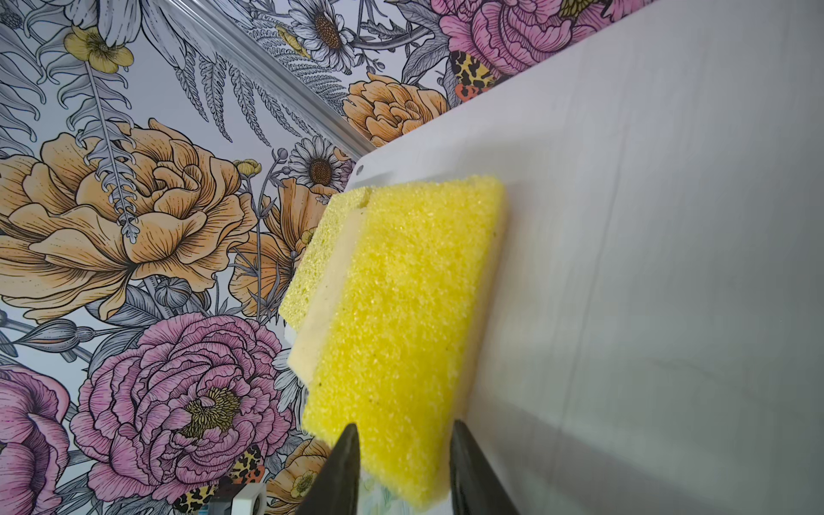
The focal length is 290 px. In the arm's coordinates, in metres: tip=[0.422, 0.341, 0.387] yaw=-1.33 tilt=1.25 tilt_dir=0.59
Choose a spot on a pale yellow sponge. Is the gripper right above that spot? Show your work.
Pale yellow sponge: at (396, 365)
Spot straight below the gripper: (431, 443)
Gap right in the picture: about -0.013 m
Gap up in the picture: about 0.028 m
Picture right, in the arm's axes = (cos(yaw), sin(yaw)) = (cos(-1.33), sin(-1.33)) = (0.238, -0.971)
Picture up, in the arm's axes = (-sin(yaw), cos(yaw)) = (0.971, 0.238)
Move = gap right * picture right + gap up * picture up = -0.013 * (0.238, -0.971) + 0.028 * (0.971, 0.238) = (0.024, 0.019) m
Target = tip + move = (0.422, 0.341) + (0.024, 0.019) = (0.446, 0.360) m
Distance to move = sqrt(0.024^2 + 0.019^2) = 0.031 m
Lined up (within 0.02 m)? 0.031 >= 0.02, so no
